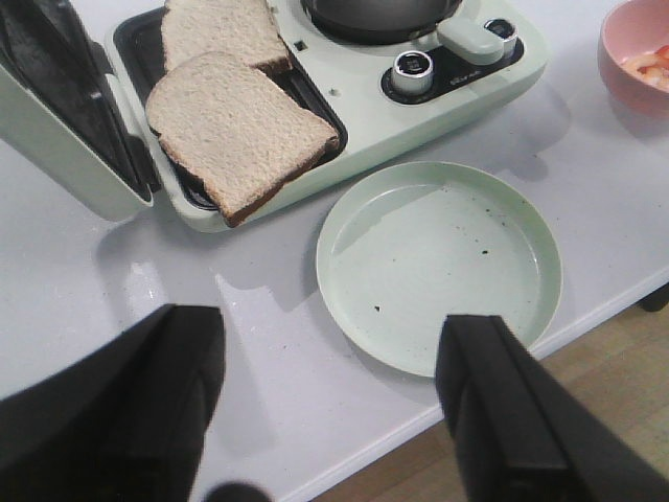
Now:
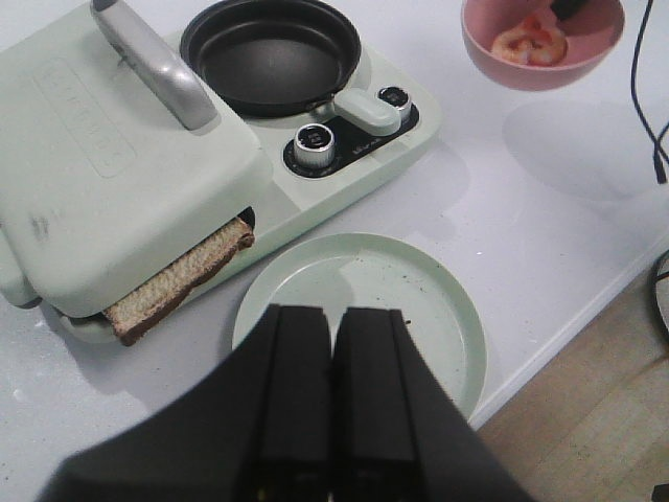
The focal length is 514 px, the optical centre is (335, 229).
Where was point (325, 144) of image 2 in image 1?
[423, 71]
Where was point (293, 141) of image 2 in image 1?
[392, 68]
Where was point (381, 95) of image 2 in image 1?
[486, 26]
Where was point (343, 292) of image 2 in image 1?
[424, 218]
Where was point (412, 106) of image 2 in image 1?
[517, 40]
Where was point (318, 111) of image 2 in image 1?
[420, 41]
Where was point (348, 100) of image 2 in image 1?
[452, 29]
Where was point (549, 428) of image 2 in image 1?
[629, 405]
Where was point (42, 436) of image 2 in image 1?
[153, 304]
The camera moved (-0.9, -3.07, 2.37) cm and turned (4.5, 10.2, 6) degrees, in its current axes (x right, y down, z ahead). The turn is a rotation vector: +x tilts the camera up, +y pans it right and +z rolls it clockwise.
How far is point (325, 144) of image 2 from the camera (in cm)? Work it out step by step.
Same point in image 1: (423, 71)
Lens distortion: small
With the camera's turn undone = (423, 71) rotated by (-4.5, -10.2, -6) degrees = (316, 112)
Parallax in y = 112 - 144 = -32 px
Pixels from centre = 112 - 229 = -117 px
Depth = (focal length * move down - pixels from centre * move ahead) / parallax = (514 * (-3.07) - (-117) * 2.37) / (-32) = (-1577.98 - (-277.29)) / (-32) = -1300.69 / (-32) = 40.6 cm
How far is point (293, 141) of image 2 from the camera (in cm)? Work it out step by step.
Same point in image 1: (392, 68)
Lens distortion: small
With the camera's turn undone = (392, 68) rotated by (-4.5, -10.2, -6) degrees = (285, 111)
Parallax in y = 111 - 141 = -30 px
Pixels from centre = 111 - 229 = -118 px
Depth = (focal length * move down - pixels from centre * move ahead) / parallax = (514 * (-3.07) - (-118) * 2.37) / (-30) = (-1577.98 - (-279.66)) / (-30) = -1298.32 / (-30) = 43.3 cm
